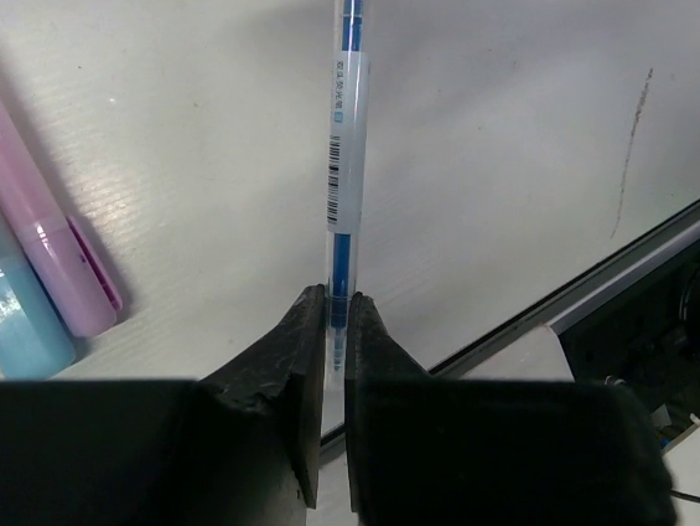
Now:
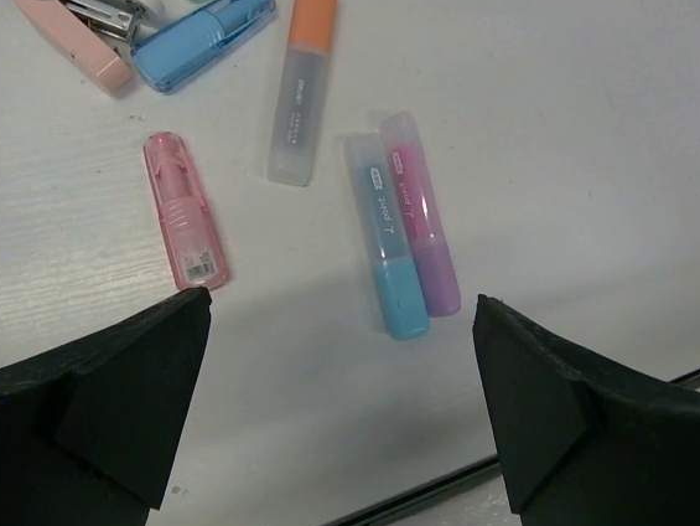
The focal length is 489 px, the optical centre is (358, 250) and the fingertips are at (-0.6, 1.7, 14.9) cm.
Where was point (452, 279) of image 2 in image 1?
[91, 278]
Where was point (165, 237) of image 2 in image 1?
out of view
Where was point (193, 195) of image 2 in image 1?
out of view
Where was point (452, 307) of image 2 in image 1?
[100, 321]
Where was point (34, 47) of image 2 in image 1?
out of view
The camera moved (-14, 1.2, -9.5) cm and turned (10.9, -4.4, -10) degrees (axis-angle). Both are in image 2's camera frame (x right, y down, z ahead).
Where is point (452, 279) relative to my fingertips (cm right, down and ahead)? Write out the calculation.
Same point in image 1: (91, 278)
Lens distortion: small
Without the rotation = (91, 278) rotated by (-10.9, 4.4, 10) degrees = (124, 327)
Parallax in x = 124 - 452 = -328 px
Pixels from centre = 124 - 358 = -234 px
Depth = (focal length * move right - pixels from centre * move ahead) / parallax = (489 * (-14) - (-234) * (-9.5)) / (-328) = (-6846 - 2223) / (-328) = -9069 / (-328) = 27.6 cm
Right of the camera = (x - centre x) * depth / focal length = (452 - 358) * 27.6 / 489 = 5.3 cm
Down from the camera = (y - centre y) * depth / focal length = (279 - 250) * 27.6 / 489 = 1.6 cm
Offset = (right, down, depth) - fingertips = (5.3, 1.6, 27.6) - (-0.6, 1.7, 14.9) = (5.9, -0.1, 12.7) cm
Between the fingers? no
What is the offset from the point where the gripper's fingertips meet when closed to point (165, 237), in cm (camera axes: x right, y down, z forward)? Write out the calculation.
Same point in image 1: out of view, so can't triangulate
Estimated depth ~ 24.5 cm
Right of the camera = (x - centre x) * depth / focal length = (165 - 358) * 24.5 / 489 = -9.7 cm
Down from the camera = (y - centre y) * depth / focal length = (237 - 250) * 24.5 / 489 = -0.7 cm
Offset = (right, down, depth) - fingertips = (-9.7, -0.7, 24.5) - (-0.6, 1.7, 14.9) = (-9.1, -2.4, 9.6) cm
Between the fingers? no
